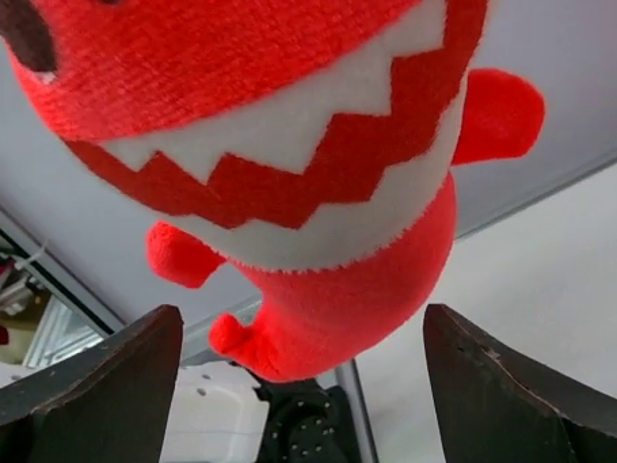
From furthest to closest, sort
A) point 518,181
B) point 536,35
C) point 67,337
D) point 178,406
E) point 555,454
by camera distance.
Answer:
point 67,337, point 518,181, point 536,35, point 178,406, point 555,454

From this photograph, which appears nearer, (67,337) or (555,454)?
(555,454)

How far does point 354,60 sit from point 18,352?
4.443 feet

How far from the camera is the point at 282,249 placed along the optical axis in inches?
4.24

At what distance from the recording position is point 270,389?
38.6 centimetres

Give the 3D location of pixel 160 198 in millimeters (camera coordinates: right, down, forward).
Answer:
(-26, -6, 93)

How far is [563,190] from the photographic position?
589 mm

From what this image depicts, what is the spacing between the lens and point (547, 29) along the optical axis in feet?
1.870

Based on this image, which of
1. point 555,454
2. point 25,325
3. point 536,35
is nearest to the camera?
point 555,454

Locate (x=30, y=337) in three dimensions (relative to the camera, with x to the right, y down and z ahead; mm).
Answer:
(-639, 243, 1215)

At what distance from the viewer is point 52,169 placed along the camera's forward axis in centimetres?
59.3

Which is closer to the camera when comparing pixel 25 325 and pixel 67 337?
pixel 67 337

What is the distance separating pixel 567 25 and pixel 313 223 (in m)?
0.587

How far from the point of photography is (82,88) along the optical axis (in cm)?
7.6

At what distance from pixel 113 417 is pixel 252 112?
0.060m

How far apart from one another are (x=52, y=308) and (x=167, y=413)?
3.382 feet

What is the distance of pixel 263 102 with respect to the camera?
0.250 feet

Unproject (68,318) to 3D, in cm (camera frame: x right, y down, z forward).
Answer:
(-43.7, 15.8, 96.5)

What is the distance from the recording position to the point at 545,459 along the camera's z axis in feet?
0.239

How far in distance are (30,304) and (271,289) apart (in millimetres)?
1224

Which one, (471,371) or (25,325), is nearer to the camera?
(471,371)

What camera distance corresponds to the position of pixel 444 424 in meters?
0.126

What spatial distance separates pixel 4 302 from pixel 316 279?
123.8 centimetres
